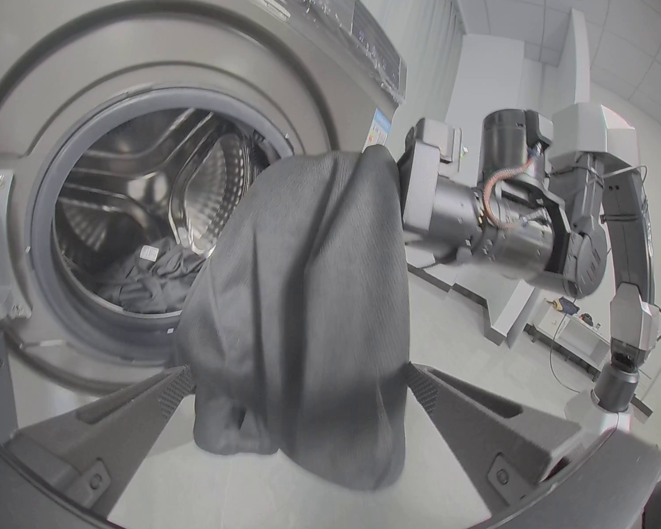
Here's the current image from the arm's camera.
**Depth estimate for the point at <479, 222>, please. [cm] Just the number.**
14

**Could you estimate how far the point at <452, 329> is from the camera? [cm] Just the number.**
151

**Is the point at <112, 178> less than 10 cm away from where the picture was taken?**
no

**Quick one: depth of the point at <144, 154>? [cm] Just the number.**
31

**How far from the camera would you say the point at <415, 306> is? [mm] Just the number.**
1658

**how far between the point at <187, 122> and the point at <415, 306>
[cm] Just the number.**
169

